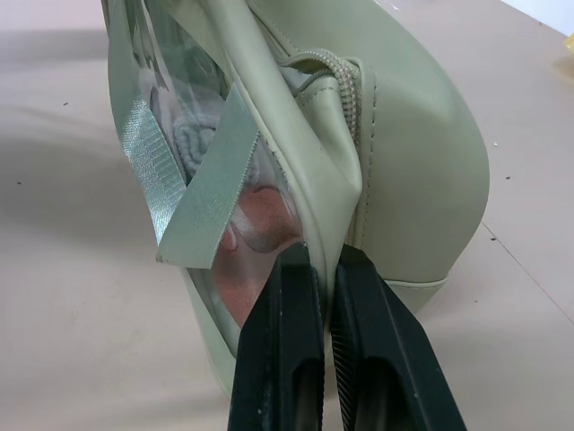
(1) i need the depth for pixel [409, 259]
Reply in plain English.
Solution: Somewhere near 11.4 centimeters.
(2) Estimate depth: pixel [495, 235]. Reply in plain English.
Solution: That's 24.1 centimeters.
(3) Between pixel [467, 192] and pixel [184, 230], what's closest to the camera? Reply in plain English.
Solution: Pixel [467, 192] is closer.
